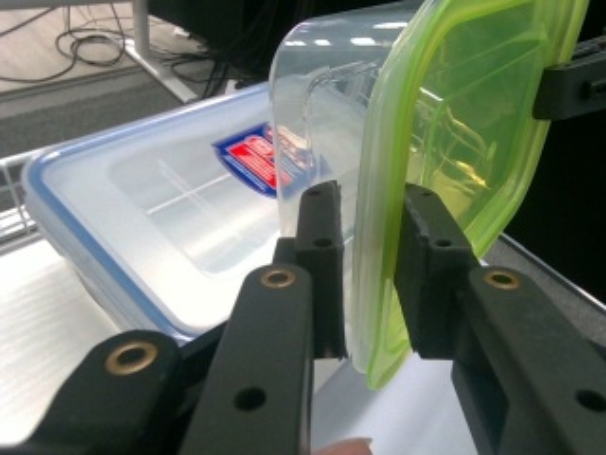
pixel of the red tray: not in view
